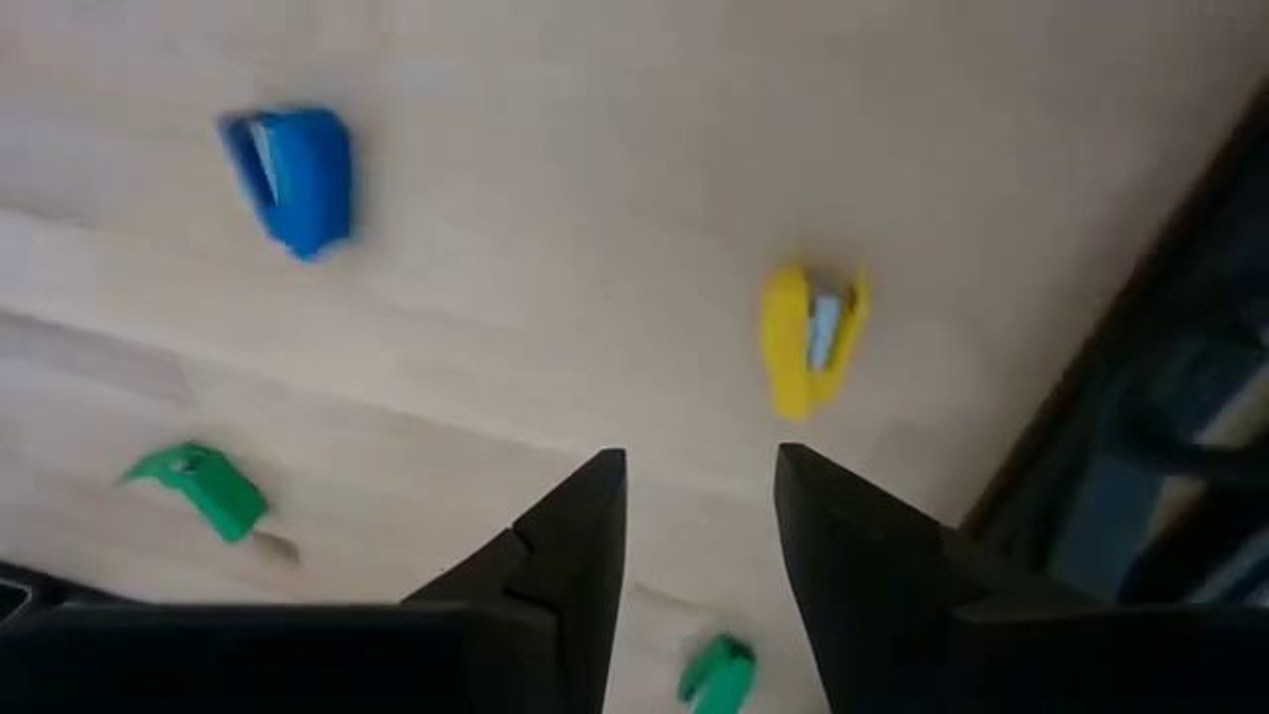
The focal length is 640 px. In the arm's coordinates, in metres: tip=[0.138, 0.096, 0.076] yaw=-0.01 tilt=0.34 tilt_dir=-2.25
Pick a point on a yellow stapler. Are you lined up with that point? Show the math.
Yellow stapler: at (811, 338)
Where the gripper would land: (740, 260)
Error right in the image ≈ 0.021 m
Error up in the image ≈ -0.014 m
Image right, in the arm's axes = (cos(yaw), sin(yaw)) = (cos(-0.01), sin(-0.01)) = (1.000, -0.010)
Image up, in the arm's axes = (-sin(yaw), cos(yaw)) = (0.010, 1.000)
Move = error right × image right + error up × image up = 0.021 × (1.000, -0.010) + (-0.014) × (0.010, 1.000) = (0.021, -0.014) m
Target = tip + move = (0.138, 0.096) + (0.021, -0.014) = (0.159, 0.082) m
Distance to move = √(0.021² + (-0.014)²) = 0.025 m
Lined up (within 0.02 m)? 0.025 ≥ 0.02, so no
